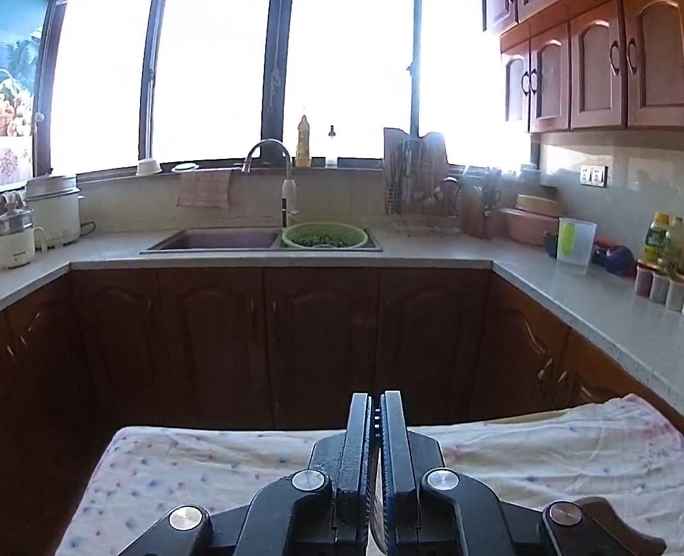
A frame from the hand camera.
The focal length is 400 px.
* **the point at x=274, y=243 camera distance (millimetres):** 1465
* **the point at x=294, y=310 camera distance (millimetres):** 1276
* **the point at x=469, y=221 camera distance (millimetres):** 1661
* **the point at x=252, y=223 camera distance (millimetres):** 1761
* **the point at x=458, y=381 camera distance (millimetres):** 1355
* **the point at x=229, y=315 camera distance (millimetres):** 1271
